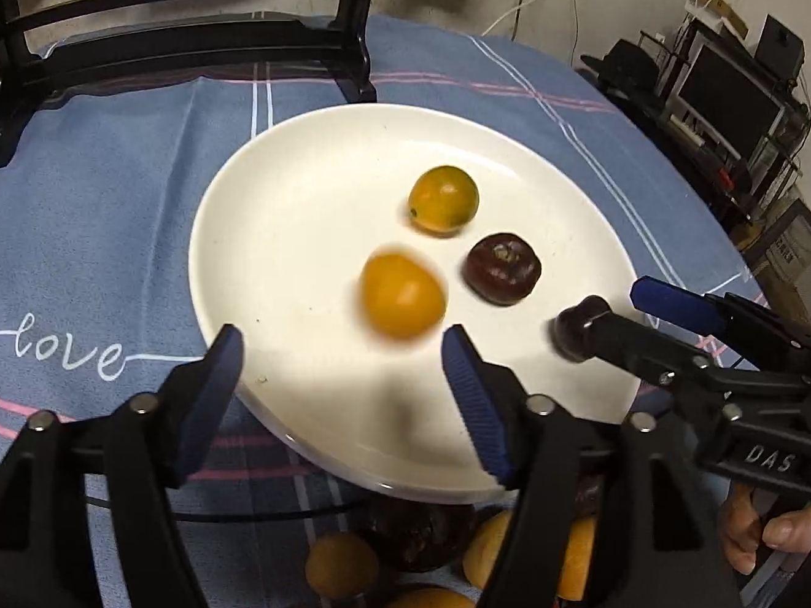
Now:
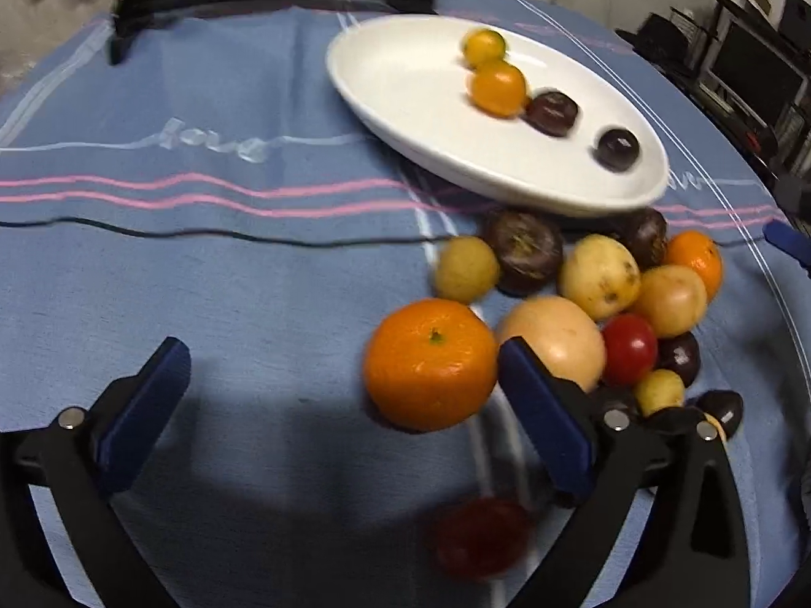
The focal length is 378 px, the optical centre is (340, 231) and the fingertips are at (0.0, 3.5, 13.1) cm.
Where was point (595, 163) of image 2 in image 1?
[551, 352]
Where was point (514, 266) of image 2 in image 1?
[402, 563]
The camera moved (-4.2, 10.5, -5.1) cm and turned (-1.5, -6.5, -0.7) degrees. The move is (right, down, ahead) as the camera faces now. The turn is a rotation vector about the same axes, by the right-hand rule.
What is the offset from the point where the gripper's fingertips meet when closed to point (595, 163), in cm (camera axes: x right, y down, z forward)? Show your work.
In image 1: (551, 352)
Lens distortion: too large to triangulate
Depth by eye ≈ 21.7 cm
Right of the camera ≈ 17.8 cm
Down from the camera ≈ -4.7 cm
Offset = (right, down, depth) − fingertips = (17.8, -4.7, 21.7) − (0.0, 3.5, 13.1) = (17.8, -8.2, 8.6) cm
Would the fingertips close on that exact spot? no
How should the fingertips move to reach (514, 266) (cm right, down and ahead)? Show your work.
In image 1: (402, 563)
Lens distortion: too large to triangulate
Depth by eye ≈ 14.8 cm
Right of the camera ≈ 7.4 cm
Down from the camera ≈ 1.5 cm
Offset = (right, down, depth) − fingertips = (7.4, 1.5, 14.8) − (0.0, 3.5, 13.1) = (7.4, -2.0, 1.7) cm
Would the fingertips close on that exact spot? no
